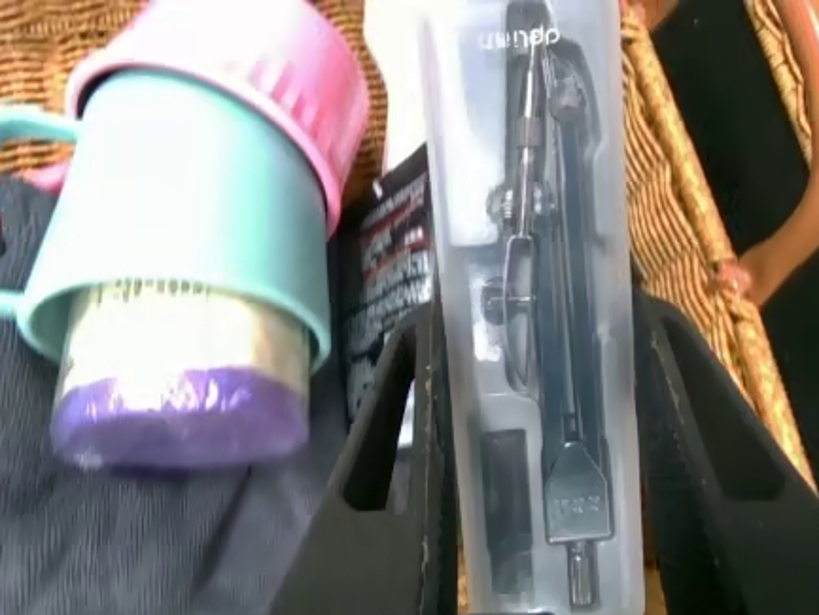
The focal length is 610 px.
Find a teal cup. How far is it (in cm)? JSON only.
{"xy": [188, 216], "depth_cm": 14.9}
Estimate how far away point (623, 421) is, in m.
0.115
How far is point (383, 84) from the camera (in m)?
0.245
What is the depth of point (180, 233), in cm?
14.7
